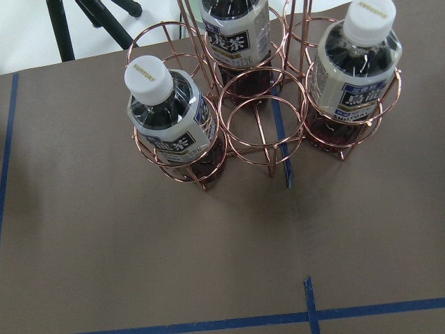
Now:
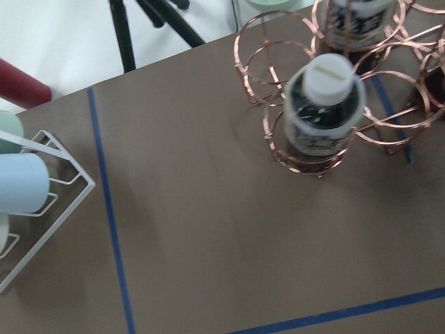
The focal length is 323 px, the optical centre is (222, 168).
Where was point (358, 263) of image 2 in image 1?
[221, 278]
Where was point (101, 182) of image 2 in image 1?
[2, 165]
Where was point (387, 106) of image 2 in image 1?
[280, 133]
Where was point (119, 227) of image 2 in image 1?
[8, 211]
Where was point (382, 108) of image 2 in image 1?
[275, 135]
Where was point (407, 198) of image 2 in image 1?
[279, 222]
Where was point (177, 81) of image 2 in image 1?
[98, 79]
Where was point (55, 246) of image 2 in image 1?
out of view
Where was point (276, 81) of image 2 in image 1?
hidden
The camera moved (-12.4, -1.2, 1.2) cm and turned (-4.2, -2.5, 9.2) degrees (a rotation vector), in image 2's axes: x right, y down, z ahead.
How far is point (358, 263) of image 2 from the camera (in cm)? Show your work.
Match in image 1: (221, 278)
Lens distortion: small
Without the rotation = (221, 278) rotated by (4.2, 2.5, -9.2) degrees = (250, 250)
Parallax in x = 250 − 358 = -108 px
Pixels from centre = 250 − 222 = 28 px
Depth = (focal length × move right − pixels from centre × move ahead) ÷ parallax = (323 × (-12.4) − 28 × 1.2) ÷ (-108) = (-4005.2 − 33.6) ÷ (-108) = -4038.8 ÷ (-108) = 37.4 cm
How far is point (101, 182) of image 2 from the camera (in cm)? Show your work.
Match in image 1: (2, 165)
Lens distortion: small
Without the rotation = (2, 165) rotated by (4.2, 2.5, -9.2) degrees = (23, 175)
Parallax in x = 23 − 101 = -78 px
Pixels from centre = 23 − 222 = -199 px
Depth = (focal length × move right − pixels from centre × move ahead) ÷ parallax = (323 × (-12.4) − (-199) × 1.2) ÷ (-78) = (-4005.2 − (-238.8)) ÷ (-78) = -3766.4 ÷ (-78) = 48.3 cm
